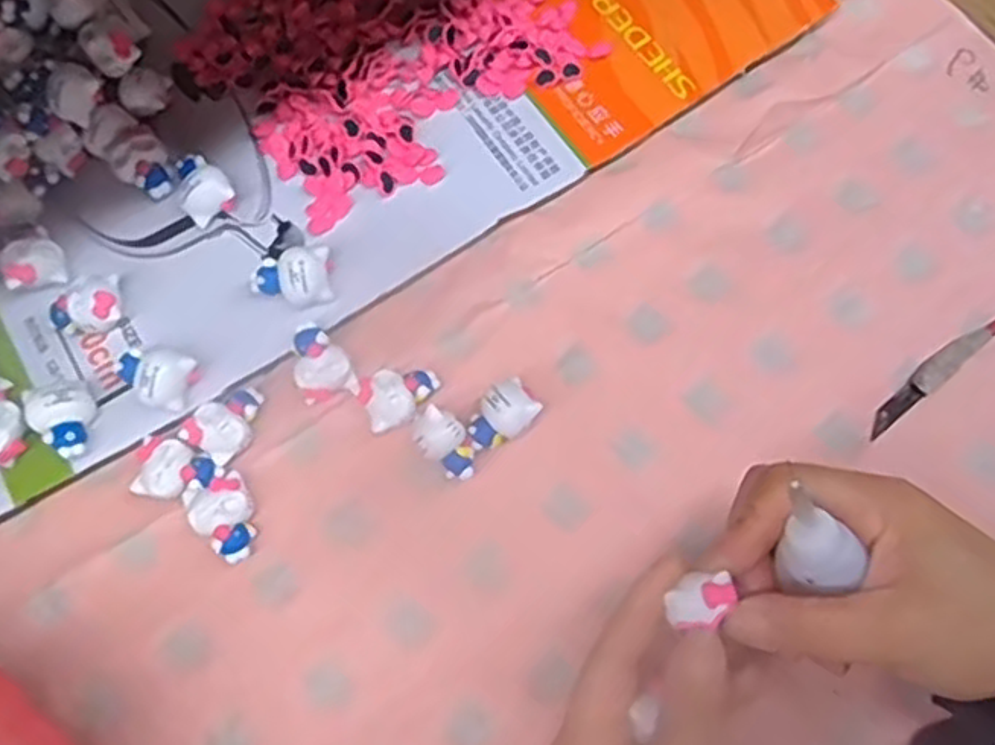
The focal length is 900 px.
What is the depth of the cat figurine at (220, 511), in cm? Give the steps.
Edges: (212, 479), (246, 558)
Actual size ≈ 3.6 cm
Size in the image = √((246 − 212)² + (558 − 479)²) = 86 px
Distance from the camera = focal length × actual size ÷ size in the image = 900 × 3.6 ÷ 86 = 37.7 cm
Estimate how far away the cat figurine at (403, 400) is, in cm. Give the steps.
Edges: (361, 386), (440, 386)
Actual size ≈ 3.4 cm
Size in the image = 440 − 361 = 79 px
Distance from the camera = focal length × actual size ÷ size in the image = 900 × 3.4 ÷ 79 = 38.7 cm
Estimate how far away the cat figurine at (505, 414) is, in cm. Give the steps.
Edges: (471, 442), (528, 391)
Actual size ≈ 3.3 cm
Size in the image = √((528 − 471)² + (442 − 391)²) = 76 px
Distance from the camera = focal length × actual size ÷ size in the image = 900 × 3.3 ÷ 76 = 39.1 cm
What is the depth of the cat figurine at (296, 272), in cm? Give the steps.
Edges: (250, 277), (330, 277)
Actual size ≈ 3.6 cm
Size in the image = 330 − 250 = 80 px
Distance from the camera = focal length × actual size ÷ size in the image = 900 × 3.6 ÷ 80 = 40.5 cm
